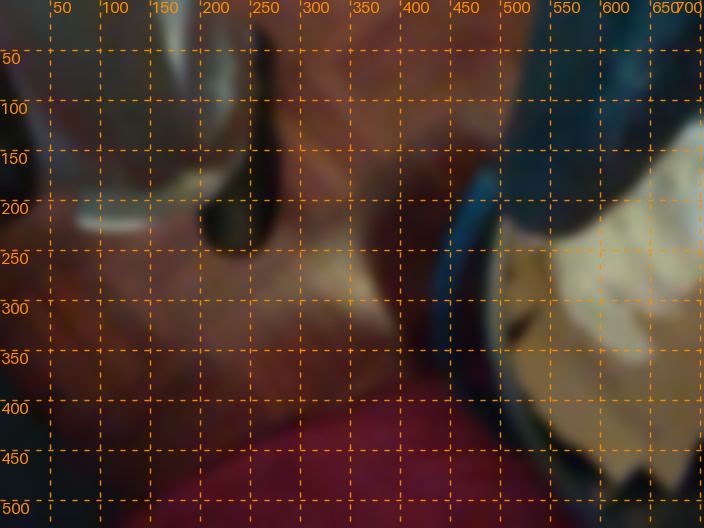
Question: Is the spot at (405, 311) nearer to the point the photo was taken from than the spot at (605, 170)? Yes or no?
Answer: no

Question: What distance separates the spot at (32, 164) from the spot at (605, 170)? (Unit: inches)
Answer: 3.0 inches

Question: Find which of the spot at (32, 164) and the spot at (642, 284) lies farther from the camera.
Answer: the spot at (642, 284)

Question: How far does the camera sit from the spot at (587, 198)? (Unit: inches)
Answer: 3.3 inches

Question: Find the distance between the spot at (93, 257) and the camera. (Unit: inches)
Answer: 24.2 inches

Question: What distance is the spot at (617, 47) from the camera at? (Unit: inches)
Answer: 2.5 inches

